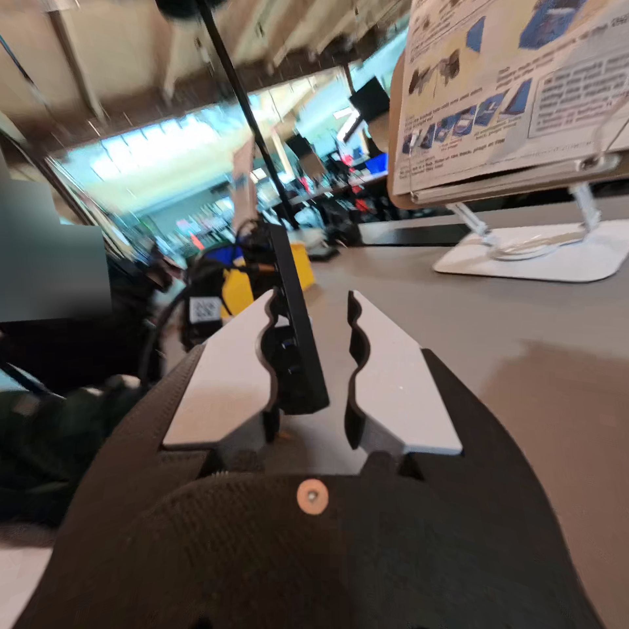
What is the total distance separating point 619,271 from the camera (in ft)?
1.01

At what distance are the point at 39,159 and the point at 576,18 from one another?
688.5 centimetres

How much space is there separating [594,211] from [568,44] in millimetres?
202

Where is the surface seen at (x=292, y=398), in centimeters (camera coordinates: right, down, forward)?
(-1.9, 7.2, 22.6)

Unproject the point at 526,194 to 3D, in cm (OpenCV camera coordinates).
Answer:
(142.7, -80.4, 177.3)

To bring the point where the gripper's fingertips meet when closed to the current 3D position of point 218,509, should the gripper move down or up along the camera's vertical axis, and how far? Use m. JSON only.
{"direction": "down", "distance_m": 0.050}

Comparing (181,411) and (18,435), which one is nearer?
(181,411)

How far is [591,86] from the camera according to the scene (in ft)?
0.78

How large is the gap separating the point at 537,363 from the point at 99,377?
123.5 cm

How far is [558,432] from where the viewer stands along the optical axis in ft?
0.67

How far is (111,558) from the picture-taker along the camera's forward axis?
0.04m

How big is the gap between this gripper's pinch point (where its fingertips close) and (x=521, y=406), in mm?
216

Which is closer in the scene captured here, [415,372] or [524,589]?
[524,589]

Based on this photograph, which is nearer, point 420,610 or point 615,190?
point 420,610

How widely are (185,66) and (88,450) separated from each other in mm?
6876

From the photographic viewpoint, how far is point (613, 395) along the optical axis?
0.21 metres

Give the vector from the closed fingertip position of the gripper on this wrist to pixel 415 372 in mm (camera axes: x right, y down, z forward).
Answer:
(32, 32, -70)

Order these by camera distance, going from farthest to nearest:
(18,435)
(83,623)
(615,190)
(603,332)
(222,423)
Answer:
1. (615,190)
2. (18,435)
3. (603,332)
4. (222,423)
5. (83,623)

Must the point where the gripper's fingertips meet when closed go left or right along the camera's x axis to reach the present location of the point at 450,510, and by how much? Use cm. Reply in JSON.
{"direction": "right", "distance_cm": 2.5}

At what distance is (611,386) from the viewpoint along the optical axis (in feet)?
0.70

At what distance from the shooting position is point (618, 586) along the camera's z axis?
137mm

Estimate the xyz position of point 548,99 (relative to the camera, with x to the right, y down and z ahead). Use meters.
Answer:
(0.231, -0.213, 0.261)

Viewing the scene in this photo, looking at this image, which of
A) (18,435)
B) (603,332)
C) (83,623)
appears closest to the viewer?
(83,623)

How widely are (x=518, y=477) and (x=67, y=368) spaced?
1225 mm

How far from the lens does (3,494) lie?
0.825 feet

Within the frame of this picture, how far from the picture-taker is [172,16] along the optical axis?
53.15 inches

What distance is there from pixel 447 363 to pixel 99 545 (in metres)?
0.31
